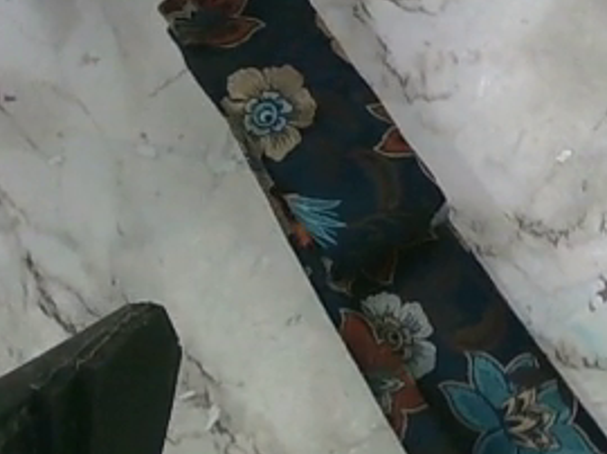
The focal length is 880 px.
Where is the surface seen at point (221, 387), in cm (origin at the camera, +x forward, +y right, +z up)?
(25.2, -2.2, -4.5)

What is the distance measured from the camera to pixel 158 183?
271 mm

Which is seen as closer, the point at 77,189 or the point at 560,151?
the point at 560,151

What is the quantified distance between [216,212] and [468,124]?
78 millimetres

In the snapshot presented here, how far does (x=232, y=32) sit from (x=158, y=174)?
0.063 meters

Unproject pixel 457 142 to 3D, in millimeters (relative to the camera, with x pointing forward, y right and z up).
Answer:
(244, 43, 24)

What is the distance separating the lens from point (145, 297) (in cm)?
26.5

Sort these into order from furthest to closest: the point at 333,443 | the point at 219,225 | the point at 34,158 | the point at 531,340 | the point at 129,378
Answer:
the point at 34,158 > the point at 219,225 > the point at 333,443 > the point at 531,340 > the point at 129,378

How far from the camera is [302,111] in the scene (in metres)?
0.216

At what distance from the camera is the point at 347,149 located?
21.4cm

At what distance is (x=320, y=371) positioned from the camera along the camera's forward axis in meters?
0.244

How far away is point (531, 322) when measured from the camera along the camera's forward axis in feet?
0.748

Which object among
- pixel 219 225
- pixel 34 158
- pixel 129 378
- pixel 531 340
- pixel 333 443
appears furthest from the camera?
pixel 34 158

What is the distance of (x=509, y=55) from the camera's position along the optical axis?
0.244 m

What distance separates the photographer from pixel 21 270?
28.0 centimetres

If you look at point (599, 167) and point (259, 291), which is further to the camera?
point (259, 291)

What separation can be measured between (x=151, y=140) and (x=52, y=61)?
0.152 ft

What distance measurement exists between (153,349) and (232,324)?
11.1 centimetres

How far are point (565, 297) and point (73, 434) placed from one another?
149 mm

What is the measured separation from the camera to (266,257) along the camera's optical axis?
0.838 feet

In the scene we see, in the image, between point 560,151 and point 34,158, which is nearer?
point 560,151

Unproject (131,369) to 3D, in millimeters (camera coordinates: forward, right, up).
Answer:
(133, -25, -21)
